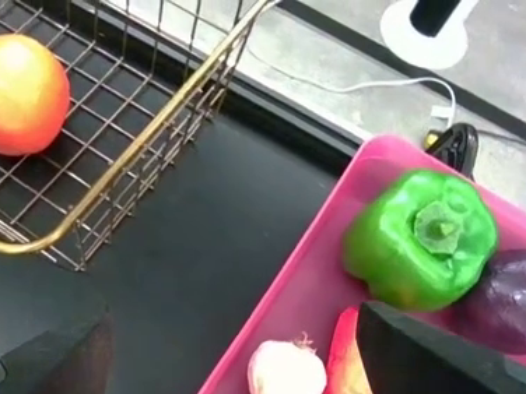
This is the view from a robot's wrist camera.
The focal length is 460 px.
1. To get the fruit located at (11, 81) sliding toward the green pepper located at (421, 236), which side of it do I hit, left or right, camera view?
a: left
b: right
a: left
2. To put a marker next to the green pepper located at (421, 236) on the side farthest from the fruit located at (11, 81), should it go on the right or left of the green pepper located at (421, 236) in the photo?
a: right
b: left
a: right
